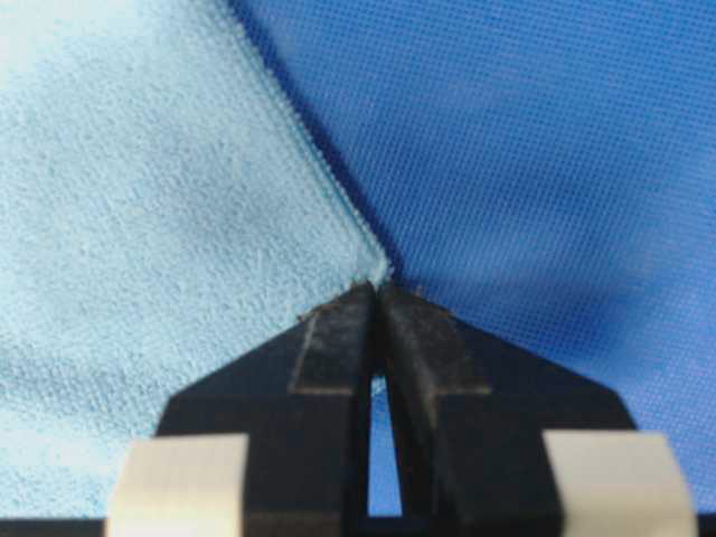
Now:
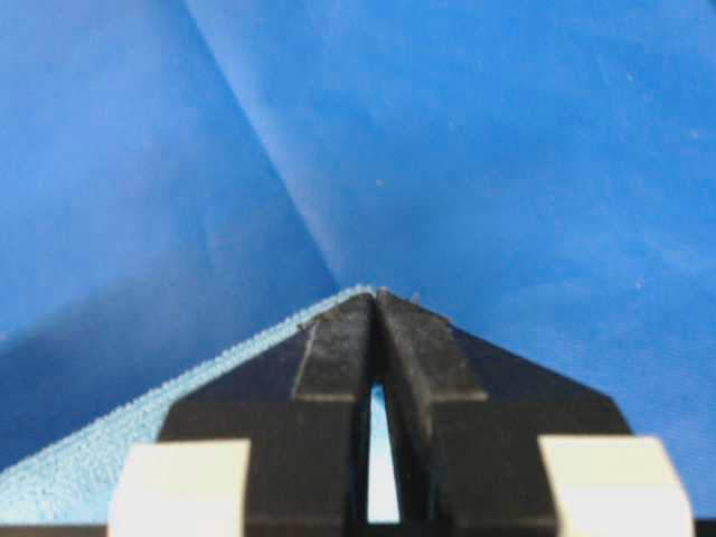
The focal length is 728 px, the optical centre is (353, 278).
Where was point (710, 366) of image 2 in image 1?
out of view
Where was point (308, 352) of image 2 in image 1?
on the gripper
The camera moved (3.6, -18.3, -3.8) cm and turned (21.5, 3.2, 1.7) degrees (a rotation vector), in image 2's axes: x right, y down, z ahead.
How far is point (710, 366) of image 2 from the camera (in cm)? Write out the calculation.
In image 1: out of view, so can't triangulate
Estimated depth: about 23.9 cm
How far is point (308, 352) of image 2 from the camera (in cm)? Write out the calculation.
In image 1: it moves with the camera, so can't triangulate
Estimated depth: about 10.5 cm
